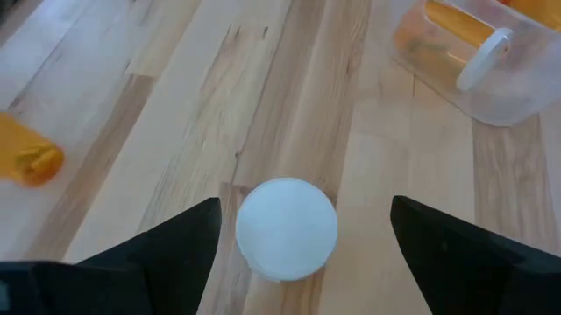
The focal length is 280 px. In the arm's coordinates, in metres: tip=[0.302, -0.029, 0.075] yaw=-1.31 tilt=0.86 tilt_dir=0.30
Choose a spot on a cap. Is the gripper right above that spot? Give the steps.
Cap: pixel (287, 229)
Where the gripper would land: (307, 224)
Offset right in the picture ≈ -0.009 m
Offset up in the picture ≈ -0.003 m
Picture right, in the arm's axes = (cos(yaw), sin(yaw)) = (cos(-1.31), sin(-1.31)) = (0.258, -0.966)
Picture up, in the arm's axes = (-sin(yaw), cos(yaw)) = (0.966, 0.258)
Move = offset right · picture right + offset up · picture up = -0.009 · (0.258, -0.966) + (-0.003) · (0.966, 0.258) = (-0.005, 0.008) m
Target = tip + move = (0.302, -0.029) + (-0.005, 0.008) = (0.297, -0.021) m
Length of the move = √((-0.005)² + 0.008²) = 0.009 m
Lined up (within 0.02 m)? 0.009 < 0.02, so yes
